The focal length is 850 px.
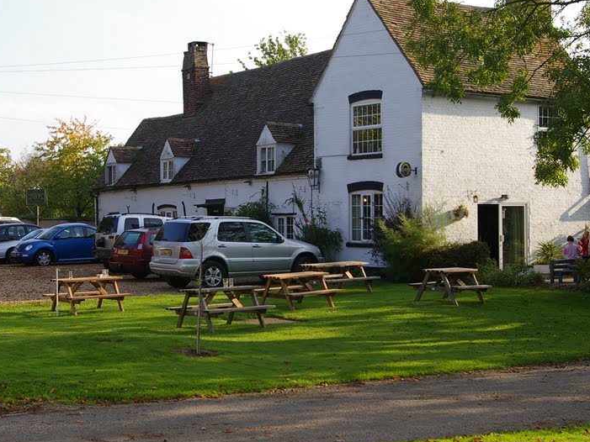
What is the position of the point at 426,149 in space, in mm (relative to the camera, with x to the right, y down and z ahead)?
(3848, -2118, 25187)

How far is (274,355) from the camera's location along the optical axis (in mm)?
12821

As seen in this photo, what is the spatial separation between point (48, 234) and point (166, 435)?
25600 mm

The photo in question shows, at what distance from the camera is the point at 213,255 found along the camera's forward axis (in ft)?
73.8

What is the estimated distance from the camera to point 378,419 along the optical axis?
892cm

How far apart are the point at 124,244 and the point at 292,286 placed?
9.02 m

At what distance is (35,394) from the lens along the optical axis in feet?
32.5

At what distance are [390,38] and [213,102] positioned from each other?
1480cm

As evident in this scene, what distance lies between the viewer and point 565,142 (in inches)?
716

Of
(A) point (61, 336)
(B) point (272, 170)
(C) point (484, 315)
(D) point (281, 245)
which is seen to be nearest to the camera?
(A) point (61, 336)

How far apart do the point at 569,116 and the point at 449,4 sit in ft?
13.6

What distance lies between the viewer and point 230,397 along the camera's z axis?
398 inches

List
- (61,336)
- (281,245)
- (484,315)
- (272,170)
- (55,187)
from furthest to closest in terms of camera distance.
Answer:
(55,187) → (272,170) → (281,245) → (484,315) → (61,336)

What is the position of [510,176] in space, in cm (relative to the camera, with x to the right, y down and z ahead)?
(677, -140, 2717)

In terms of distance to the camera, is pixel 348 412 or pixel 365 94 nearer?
pixel 348 412

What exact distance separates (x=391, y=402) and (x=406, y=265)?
47.5 ft

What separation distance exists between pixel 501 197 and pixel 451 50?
28.4 feet

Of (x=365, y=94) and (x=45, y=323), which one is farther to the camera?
(x=365, y=94)

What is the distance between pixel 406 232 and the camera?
24.0 meters

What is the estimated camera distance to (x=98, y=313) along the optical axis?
17.4 metres

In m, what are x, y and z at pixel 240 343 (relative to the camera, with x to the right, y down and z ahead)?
(-0.89, 2.00, 13.90)

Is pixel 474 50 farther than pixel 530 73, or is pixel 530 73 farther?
pixel 530 73

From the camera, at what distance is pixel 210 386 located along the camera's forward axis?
1056 cm
